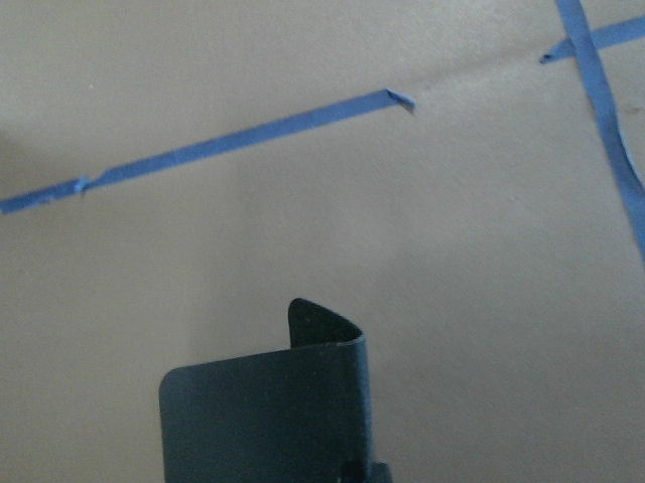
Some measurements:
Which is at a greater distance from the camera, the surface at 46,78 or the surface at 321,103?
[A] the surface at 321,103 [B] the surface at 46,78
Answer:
[B] the surface at 46,78
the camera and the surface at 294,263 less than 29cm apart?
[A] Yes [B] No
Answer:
[A] Yes
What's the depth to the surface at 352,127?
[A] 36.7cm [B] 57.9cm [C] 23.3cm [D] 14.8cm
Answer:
[C] 23.3cm
